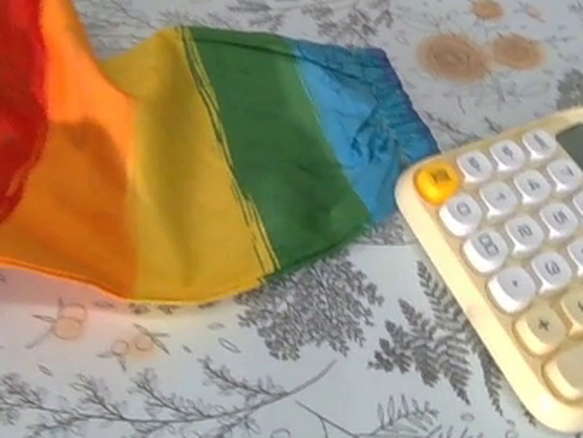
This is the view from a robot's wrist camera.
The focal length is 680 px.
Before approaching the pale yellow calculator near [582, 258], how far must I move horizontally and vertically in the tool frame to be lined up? Right: 12.3 centimeters / down: 9.5 centimeters.
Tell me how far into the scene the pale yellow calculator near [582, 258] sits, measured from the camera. 27.8 centimeters.
